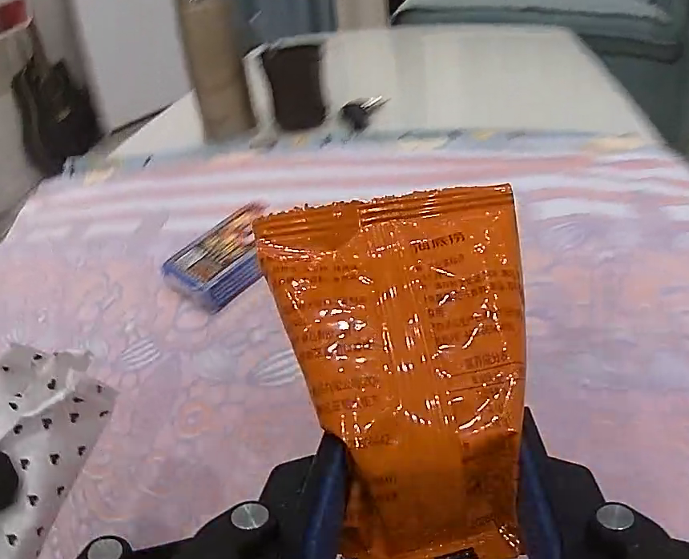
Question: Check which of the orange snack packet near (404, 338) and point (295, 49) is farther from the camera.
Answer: point (295, 49)

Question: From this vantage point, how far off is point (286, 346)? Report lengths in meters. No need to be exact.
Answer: 0.27 m

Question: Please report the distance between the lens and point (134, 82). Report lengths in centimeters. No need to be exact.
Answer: 199 cm

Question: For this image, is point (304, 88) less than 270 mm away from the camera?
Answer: nope

